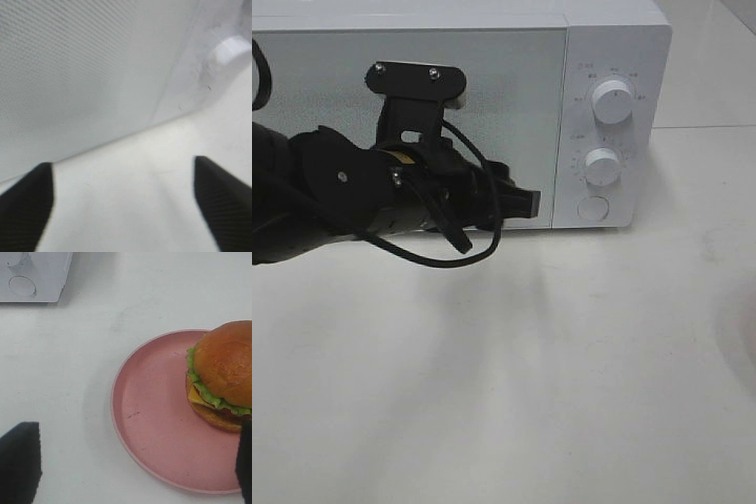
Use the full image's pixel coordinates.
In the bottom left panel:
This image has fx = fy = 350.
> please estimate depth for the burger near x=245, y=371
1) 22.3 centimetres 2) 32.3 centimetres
2
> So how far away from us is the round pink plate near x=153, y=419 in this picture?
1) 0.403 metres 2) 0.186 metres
1
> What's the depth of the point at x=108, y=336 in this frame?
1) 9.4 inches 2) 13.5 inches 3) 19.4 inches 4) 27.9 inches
3
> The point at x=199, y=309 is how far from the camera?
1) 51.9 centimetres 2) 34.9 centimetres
1
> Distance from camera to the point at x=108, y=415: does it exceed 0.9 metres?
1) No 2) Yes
1
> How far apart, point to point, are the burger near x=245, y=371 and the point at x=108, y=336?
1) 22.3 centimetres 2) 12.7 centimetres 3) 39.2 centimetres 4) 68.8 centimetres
1
